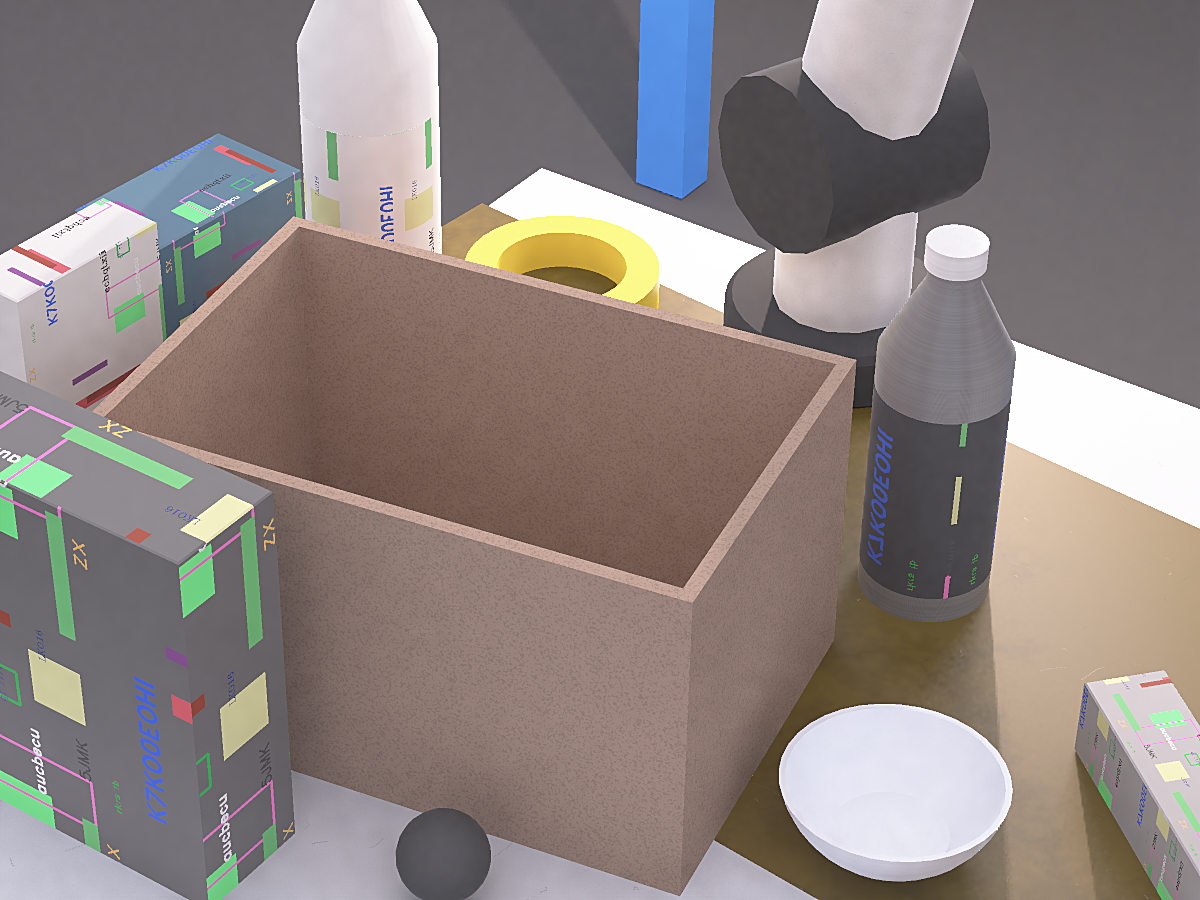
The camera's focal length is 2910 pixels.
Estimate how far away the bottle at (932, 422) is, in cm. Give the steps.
Physical span ≈ 6.7 cm
Endpoints: (871, 416), (1007, 430)
Span in the image = sqrt((1007 - 871)^2 + (430 - 416)^2) = 137 px
Distance = focal length * physical span / span in the image = 2910 * 6.7 / 137 = 142.3 cm
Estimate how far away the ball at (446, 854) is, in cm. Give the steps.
Physical span ≈ 4.2 cm
Endpoints: (396, 854), (490, 854)
Span in the image = 490 - 396 = 94 px
Distance = focal length * physical span / span in the image = 2910 * 4.2 / 94 = 130.0 cm
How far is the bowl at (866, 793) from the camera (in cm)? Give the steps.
Physical span ≈ 10.4 cm
Endpoints: (782, 793), (1011, 793)
Span in the image = 1011 - 782 = 229 px
Distance = focal length * physical span / span in the image = 2910 * 10.4 / 229 = 132.2 cm
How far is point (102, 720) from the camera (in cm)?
127.5
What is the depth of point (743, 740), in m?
1.347
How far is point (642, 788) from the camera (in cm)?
128.6
